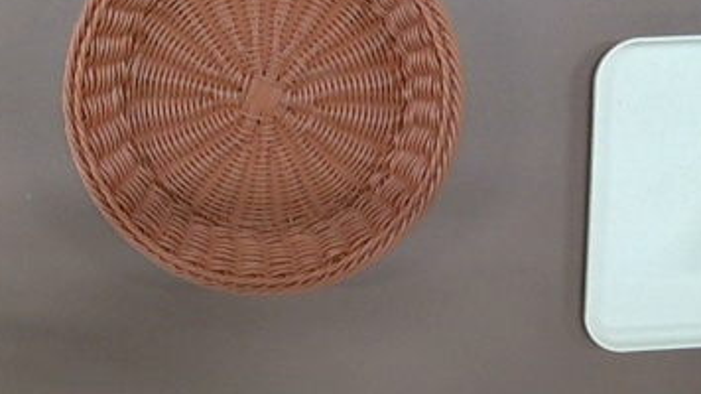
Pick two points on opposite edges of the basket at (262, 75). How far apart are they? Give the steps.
Real size ≈ 28.8 cm
Edges: (65, 93), (459, 93)
Size in the image = 459 - 65 = 394 px
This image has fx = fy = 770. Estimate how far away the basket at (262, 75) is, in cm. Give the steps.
Distance from the camera = focal length · real size / size in the image = 770 · 28.8 / 394 = 56.3 cm
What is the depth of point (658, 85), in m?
0.615
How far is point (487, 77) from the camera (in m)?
0.615
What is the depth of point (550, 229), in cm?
64.2
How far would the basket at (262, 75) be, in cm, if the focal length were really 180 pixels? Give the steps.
Distance from the camera = focal length · real size / size in the image = 180 · 28.8 / 394 = 13.2 cm
